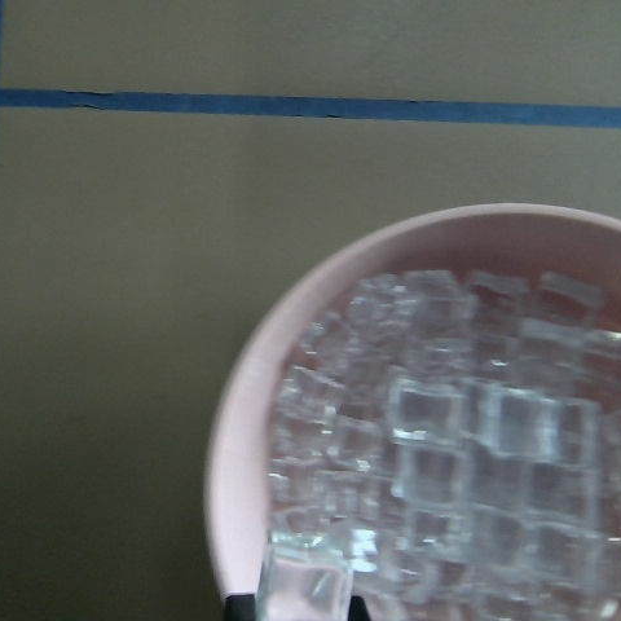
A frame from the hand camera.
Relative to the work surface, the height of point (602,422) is 5.4 cm.
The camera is 30.4 cm above the work surface.
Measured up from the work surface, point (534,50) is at 0.0 cm.
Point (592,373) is 5.3 cm above the work surface.
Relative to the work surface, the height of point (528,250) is 7.1 cm.
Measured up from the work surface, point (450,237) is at 8.4 cm.
